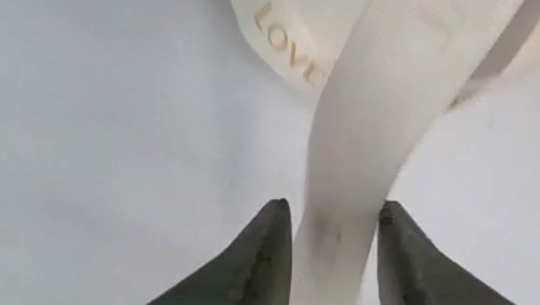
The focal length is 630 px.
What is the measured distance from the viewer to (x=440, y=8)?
120 mm

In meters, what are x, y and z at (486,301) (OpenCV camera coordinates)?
(0.030, 0.021, 0.085)

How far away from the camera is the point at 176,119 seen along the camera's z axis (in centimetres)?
27.7

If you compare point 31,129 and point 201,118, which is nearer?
point 201,118

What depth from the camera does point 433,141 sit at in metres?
0.239

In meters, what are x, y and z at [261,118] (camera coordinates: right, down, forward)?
(-0.003, -0.014, 0.261)

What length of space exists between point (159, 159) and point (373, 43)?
0.185 metres

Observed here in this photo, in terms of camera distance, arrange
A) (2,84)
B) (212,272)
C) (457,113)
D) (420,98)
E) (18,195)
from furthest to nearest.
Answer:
1. (18,195)
2. (2,84)
3. (457,113)
4. (420,98)
5. (212,272)

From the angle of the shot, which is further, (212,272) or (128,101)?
(128,101)

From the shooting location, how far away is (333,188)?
14.2 centimetres

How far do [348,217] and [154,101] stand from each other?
0.495ft

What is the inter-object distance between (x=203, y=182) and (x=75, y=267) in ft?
0.371

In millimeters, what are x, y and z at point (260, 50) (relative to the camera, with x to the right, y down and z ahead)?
(-3, -36, 223)

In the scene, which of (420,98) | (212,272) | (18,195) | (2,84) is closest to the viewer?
(212,272)

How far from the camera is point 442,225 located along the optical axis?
26.0 centimetres

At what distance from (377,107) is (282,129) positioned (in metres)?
0.132

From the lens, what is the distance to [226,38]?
245mm

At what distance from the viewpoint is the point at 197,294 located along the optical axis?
0.092 m

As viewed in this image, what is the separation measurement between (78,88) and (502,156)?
182 mm

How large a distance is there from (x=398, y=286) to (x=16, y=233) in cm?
30.9

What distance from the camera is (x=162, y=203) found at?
0.309m

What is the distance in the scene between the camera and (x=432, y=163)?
245mm
